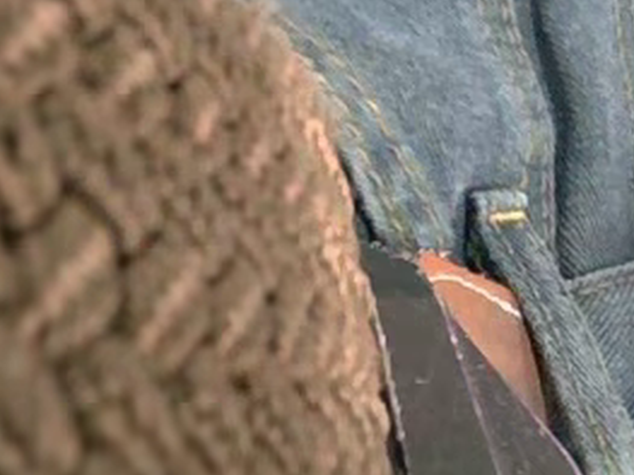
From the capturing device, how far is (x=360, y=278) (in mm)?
74

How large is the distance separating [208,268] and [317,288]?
0.010 meters

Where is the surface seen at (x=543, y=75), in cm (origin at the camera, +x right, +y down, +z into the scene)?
(4.4, -3.2, 19.1)

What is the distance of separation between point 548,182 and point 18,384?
14.8 centimetres

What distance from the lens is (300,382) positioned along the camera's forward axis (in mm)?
60

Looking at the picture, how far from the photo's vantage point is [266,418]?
0.186ft

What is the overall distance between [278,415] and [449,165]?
0.375 feet

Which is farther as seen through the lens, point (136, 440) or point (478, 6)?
point (478, 6)

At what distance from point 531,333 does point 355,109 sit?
4.6 centimetres

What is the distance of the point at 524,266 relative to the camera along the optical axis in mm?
165

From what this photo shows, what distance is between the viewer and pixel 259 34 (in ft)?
0.225

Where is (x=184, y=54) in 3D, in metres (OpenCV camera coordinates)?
(-0.008, -0.012, 0.060)

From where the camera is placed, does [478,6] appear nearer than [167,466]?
No

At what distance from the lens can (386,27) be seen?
0.170 meters

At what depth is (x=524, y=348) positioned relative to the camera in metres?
0.151

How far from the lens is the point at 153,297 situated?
53 millimetres

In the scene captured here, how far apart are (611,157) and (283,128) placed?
0.133 meters

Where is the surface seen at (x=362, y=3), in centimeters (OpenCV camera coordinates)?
(0.8, -4.1, 16.8)

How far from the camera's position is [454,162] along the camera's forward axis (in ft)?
0.550
